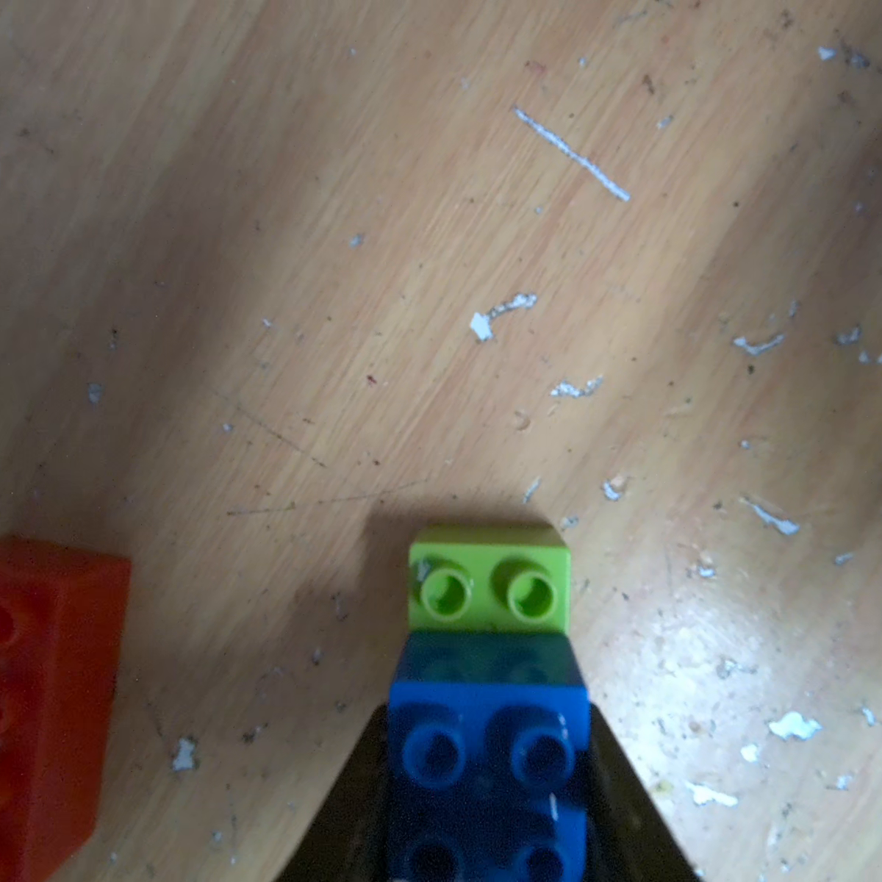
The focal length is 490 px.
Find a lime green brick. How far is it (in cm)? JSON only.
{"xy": [491, 577], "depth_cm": 9.1}
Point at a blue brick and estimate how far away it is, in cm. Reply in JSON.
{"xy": [491, 711], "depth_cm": 7.4}
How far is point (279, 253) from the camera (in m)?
0.108
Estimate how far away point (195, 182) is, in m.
0.107
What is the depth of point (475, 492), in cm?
10.9
